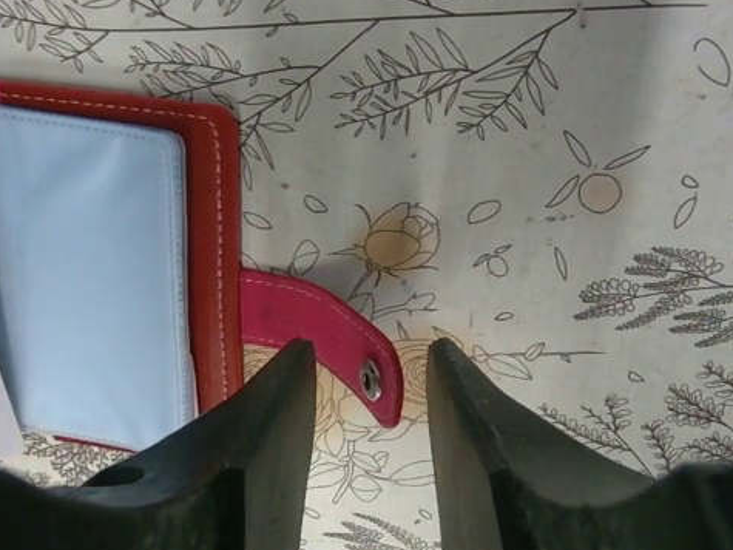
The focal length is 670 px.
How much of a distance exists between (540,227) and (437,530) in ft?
0.324

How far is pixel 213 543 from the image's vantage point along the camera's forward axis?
5.6 cm

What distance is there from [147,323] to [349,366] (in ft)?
0.173

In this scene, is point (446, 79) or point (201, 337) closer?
point (446, 79)

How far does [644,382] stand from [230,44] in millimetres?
127

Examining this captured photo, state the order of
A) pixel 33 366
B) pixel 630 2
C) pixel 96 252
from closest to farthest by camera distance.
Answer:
pixel 630 2 → pixel 96 252 → pixel 33 366

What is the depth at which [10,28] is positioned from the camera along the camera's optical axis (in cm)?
15.5

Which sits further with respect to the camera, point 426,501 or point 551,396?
point 426,501

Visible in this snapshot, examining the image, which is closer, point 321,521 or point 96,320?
point 96,320

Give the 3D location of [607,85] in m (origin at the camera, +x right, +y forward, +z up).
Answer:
(0.050, 0.137, 0.039)

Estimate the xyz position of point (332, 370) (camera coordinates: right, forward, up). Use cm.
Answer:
(-0.8, 16.9, -2.4)

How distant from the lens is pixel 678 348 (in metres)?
0.159

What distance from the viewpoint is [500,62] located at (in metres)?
0.139

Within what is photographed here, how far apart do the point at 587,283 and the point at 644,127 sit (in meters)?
0.038

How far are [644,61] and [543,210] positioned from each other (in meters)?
0.037

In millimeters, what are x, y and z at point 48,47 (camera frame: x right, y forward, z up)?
(-74, 155, 53)

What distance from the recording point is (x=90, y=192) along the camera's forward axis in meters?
0.159

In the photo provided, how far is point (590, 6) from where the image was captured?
131 mm

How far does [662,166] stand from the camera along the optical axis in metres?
0.142

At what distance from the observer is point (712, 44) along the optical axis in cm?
13.0

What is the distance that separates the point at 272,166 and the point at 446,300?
0.053 m

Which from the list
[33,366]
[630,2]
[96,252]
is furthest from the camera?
[33,366]

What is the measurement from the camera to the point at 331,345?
0.543 ft
